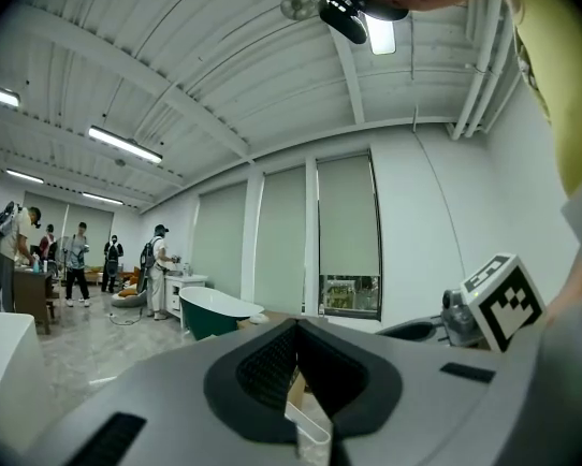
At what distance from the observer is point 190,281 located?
7.563ft

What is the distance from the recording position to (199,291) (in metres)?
2.111

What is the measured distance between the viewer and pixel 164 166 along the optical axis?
2.681 m

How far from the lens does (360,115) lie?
60.48 inches

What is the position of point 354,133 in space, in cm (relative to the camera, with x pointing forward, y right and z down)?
(191.1, 84.7, -133.4)

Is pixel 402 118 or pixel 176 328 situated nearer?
pixel 402 118

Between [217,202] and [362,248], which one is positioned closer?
[362,248]

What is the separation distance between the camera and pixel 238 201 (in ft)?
8.981

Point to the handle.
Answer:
(308,424)

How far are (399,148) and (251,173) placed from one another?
2176 mm

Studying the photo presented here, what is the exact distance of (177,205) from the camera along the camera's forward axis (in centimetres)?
347.4

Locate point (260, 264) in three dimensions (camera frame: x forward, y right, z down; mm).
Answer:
(2283, -441, 456)

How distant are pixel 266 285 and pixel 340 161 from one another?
78.73 inches

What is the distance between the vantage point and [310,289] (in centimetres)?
183.2

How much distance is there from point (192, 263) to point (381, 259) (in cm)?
332.5

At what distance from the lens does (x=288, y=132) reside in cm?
209.8

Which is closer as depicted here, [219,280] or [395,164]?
[395,164]

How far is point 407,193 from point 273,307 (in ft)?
7.115
